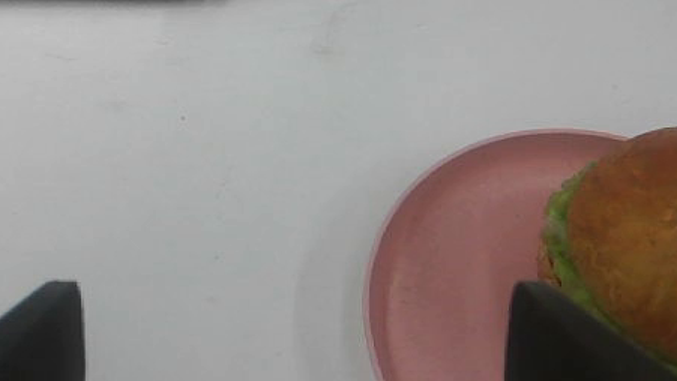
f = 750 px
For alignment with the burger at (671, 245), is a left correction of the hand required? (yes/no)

No.

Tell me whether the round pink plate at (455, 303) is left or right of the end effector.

Right.

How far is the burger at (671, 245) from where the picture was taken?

273 millimetres.

